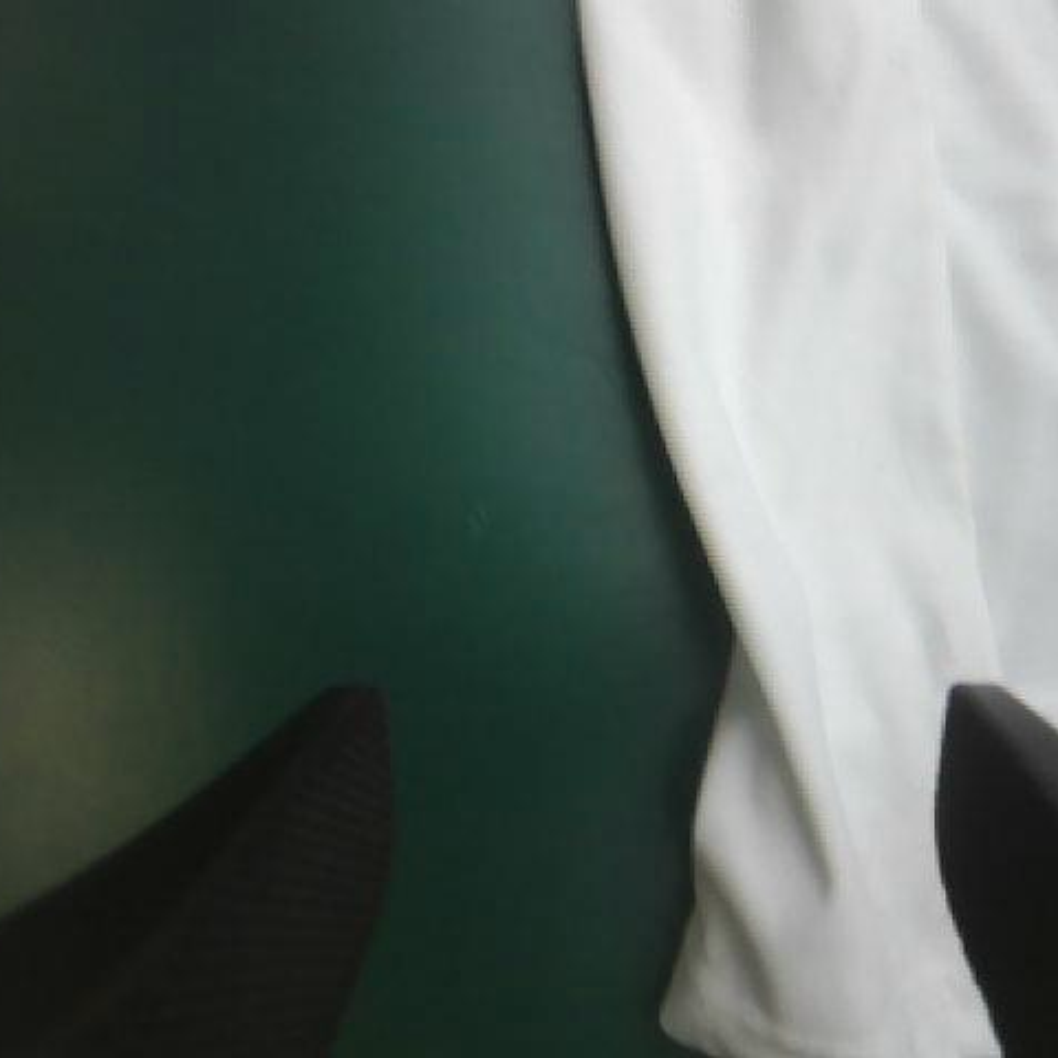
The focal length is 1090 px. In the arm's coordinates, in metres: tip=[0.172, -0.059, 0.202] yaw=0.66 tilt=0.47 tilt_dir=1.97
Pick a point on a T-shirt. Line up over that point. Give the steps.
T-shirt: at (1003, 307)
Going straight down, the gripper lands at: (598, 664)
Gap right in the picture: about 0.100 m
Gap up in the picture: about 0.083 m
Picture right, in the arm's axes = (cos(yaw), sin(yaw)) = (cos(0.66), sin(0.66)) = (0.790, 0.613)
Picture up, in the arm's axes = (-sin(yaw), cos(yaw)) = (-0.613, 0.790)
Move = gap right * picture right + gap up * picture up = 0.100 * (0.790, 0.613) + 0.083 * (-0.613, 0.790) = (0.028, 0.127) m
Goal = tip + move = (0.172, -0.059) + (0.028, 0.127) = (0.200, 0.068) m
Length of the move = sqrt(0.028^2 + 0.127^2) = 0.130 m
Already lined up (within 0.02 m)? 0.130 >= 0.02, so no
